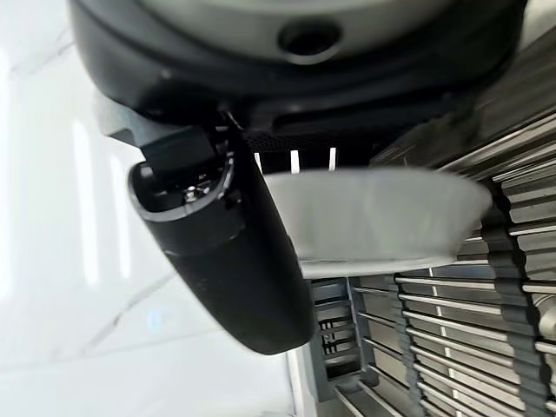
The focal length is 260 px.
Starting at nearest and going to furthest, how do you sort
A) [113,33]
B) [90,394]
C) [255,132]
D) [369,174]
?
[113,33] < [255,132] < [369,174] < [90,394]

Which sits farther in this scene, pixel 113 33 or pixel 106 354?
pixel 106 354

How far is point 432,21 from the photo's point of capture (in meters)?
0.041

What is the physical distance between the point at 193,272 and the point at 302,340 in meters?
0.048

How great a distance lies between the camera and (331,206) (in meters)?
0.119

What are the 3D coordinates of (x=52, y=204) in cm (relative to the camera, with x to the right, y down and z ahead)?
(-39.9, -2.3, 46.4)

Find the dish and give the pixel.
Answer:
(382, 217)

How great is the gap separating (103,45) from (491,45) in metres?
0.065

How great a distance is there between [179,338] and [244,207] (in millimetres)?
482

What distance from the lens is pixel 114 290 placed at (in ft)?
1.502

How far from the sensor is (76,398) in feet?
1.385

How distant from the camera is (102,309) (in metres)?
0.450

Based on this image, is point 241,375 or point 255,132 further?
point 241,375

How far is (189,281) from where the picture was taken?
7.1 centimetres

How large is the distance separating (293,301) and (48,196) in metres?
0.567

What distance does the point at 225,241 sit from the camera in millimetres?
62

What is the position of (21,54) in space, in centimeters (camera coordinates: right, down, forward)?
(-50.0, -31.7, 49.8)

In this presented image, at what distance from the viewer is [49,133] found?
0.483m
